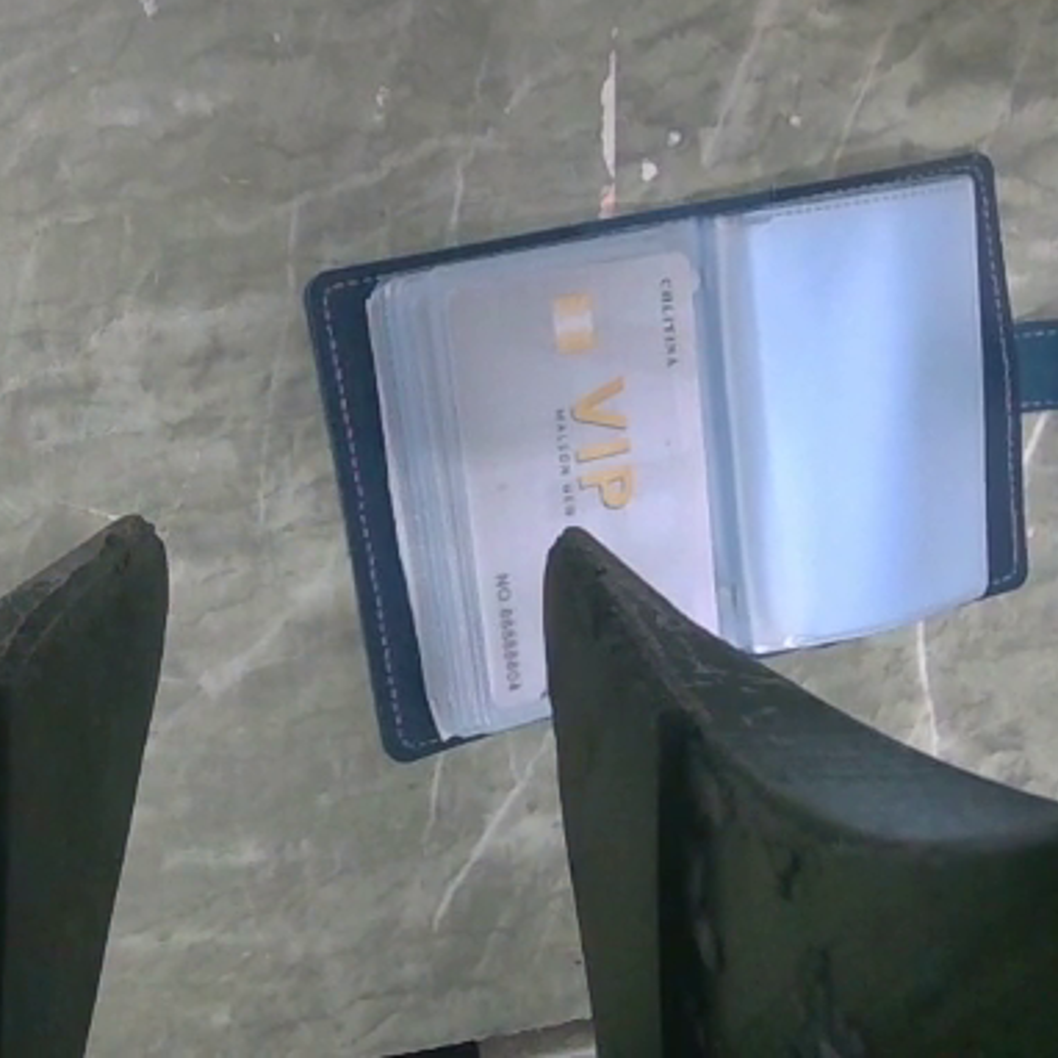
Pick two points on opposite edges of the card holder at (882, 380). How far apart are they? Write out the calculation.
True size ≈ 9.7 cm
Opposite edges: (712, 203), (794, 644)
Size in pixels = √((794 - 712)² + (644 - 203)²) = 449 px
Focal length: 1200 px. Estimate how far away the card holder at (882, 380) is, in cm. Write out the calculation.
Depth = focal length × true size / size in pixels = 1200 × 9.7 / 449 = 25.9 cm
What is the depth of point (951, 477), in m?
0.263
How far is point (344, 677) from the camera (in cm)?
25.0
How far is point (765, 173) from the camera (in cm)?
25.8
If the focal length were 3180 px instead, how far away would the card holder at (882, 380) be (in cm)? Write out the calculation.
Depth = focal length × true size / size in pixels = 3180 × 9.7 / 449 = 68.7 cm
